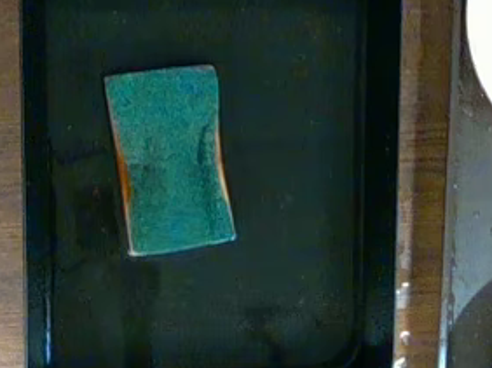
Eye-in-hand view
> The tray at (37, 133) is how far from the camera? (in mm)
294 mm
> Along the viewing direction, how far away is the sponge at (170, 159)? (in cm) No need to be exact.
29 cm
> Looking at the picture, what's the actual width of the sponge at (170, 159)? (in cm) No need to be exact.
5 cm
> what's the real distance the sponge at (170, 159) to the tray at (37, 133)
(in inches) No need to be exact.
3 in
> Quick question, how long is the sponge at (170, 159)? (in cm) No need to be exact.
9 cm
